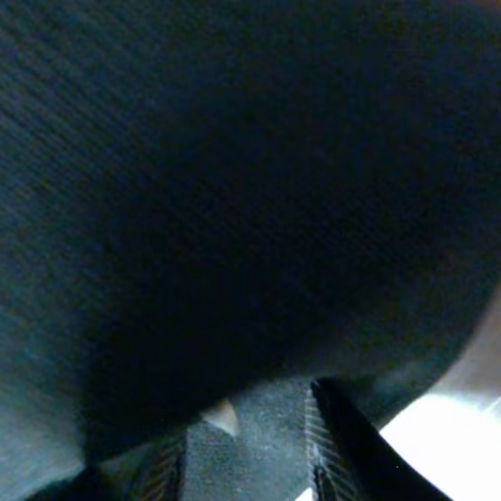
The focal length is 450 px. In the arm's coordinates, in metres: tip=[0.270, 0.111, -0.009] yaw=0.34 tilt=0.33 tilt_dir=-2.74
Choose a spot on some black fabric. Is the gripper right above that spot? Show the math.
Black fabric: at (162, 203)
Spot straight below the gripper: (251, 400)
Error right in the picture ≈ -0.015 m
Error up in the picture ≈ 0.045 m
Picture right, in the arm's axes = (cos(yaw), sin(yaw)) = (cos(0.34), sin(0.34)) = (0.943, 0.333)
Picture up, in the arm's axes = (-sin(yaw), cos(yaw)) = (-0.333, 0.943)
Move = error right * picture right + error up * picture up = -0.015 * (0.943, 0.333) + 0.045 * (-0.333, 0.943) = (-0.029, 0.037) m
New position = tip + move = (0.270, 0.111) + (-0.029, 0.037) = (0.241, 0.148) m
Distance to move = sqrt((-0.029)^2 + 0.037^2) = 0.047 m
Lined up (within 0.02 m)? 0.047 >= 0.02, so no
